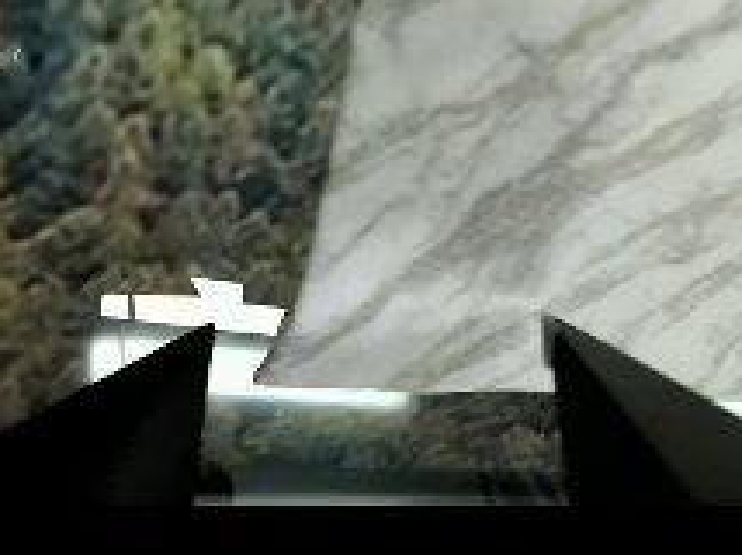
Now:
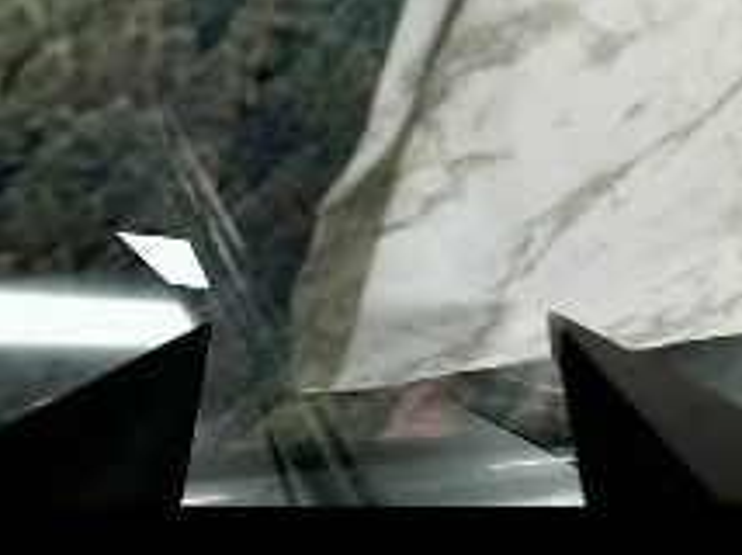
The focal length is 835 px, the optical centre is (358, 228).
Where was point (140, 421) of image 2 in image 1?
on the gripper
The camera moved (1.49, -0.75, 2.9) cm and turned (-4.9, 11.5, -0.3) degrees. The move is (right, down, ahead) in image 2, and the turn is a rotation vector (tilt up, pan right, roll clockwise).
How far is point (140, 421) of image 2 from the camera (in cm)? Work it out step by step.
Same point in image 1: it moves with the camera, so can't triangulate
Depth: about 11.9 cm
